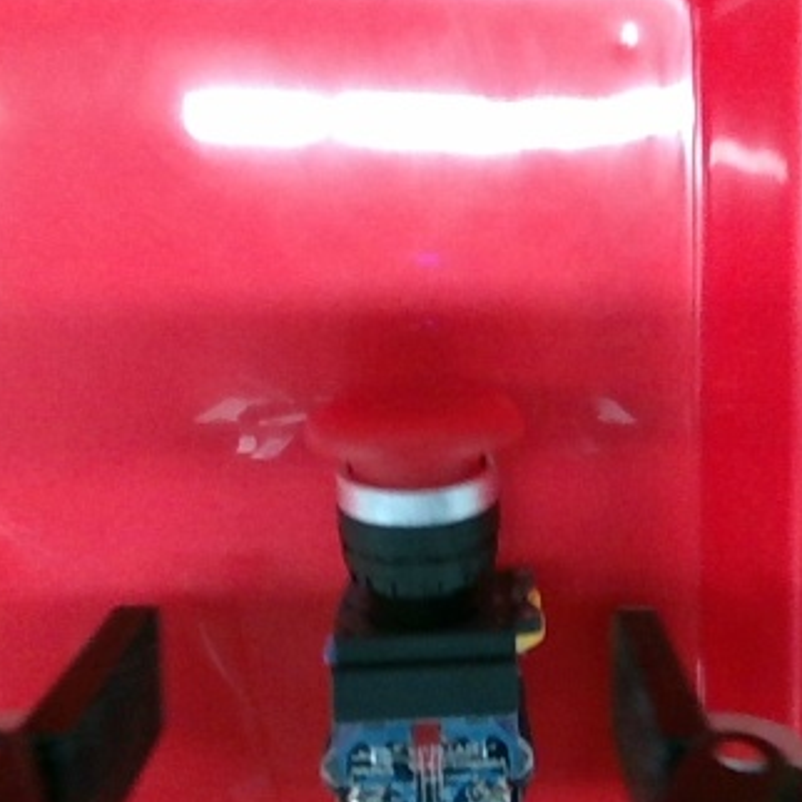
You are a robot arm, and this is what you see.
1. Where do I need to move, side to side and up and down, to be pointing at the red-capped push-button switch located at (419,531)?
right: 6 mm and up: 20 mm
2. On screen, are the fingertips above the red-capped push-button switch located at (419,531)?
no
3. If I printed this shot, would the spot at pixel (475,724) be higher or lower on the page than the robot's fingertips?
lower
